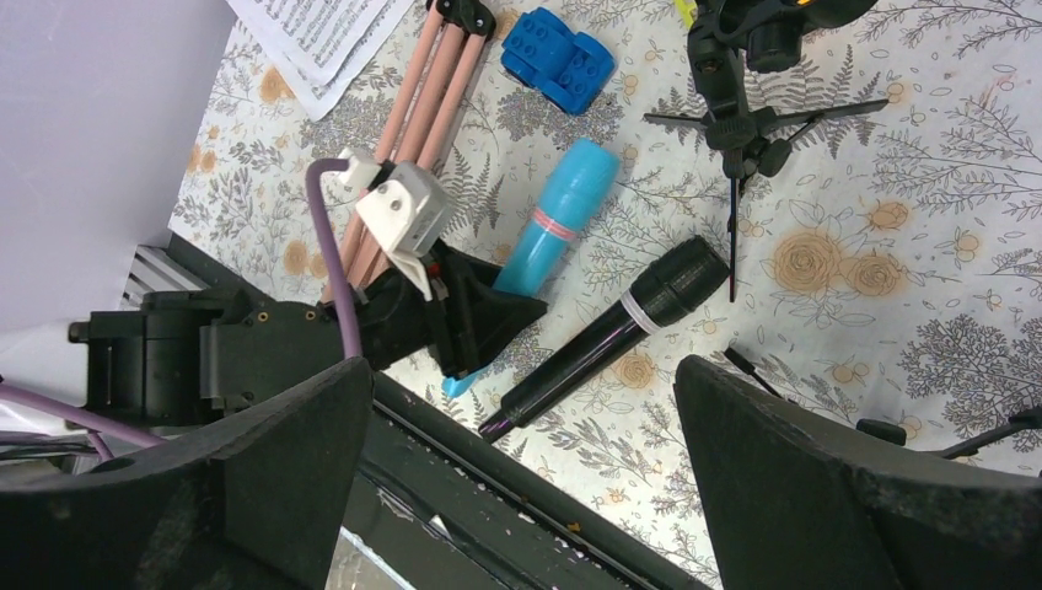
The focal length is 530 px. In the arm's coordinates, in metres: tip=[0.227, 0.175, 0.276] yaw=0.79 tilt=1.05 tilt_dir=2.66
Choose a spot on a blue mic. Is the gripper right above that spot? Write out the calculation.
Blue mic: pixel (558, 215)
Going straight down, the gripper lands at: (699, 359)
Offset right in the image: about -0.084 m
Offset up in the image: about 0.105 m
Image right, in the arm's axes = (cos(yaw), sin(yaw)) = (cos(0.79), sin(0.79)) = (0.704, 0.710)
Image up, in the arm's axes = (-sin(yaw), cos(yaw)) = (-0.710, 0.704)
Move = offset right * image right + offset up * image up = -0.084 * (0.704, 0.710) + 0.105 * (-0.710, 0.704) = (-0.134, 0.014) m
Goal = tip + move = (0.227, 0.175) + (-0.134, 0.014) = (0.093, 0.189) m
Distance to move = sqrt((-0.134)^2 + 0.014^2) = 0.135 m
Lined up (within 0.02 m)? 0.135 >= 0.02, so no
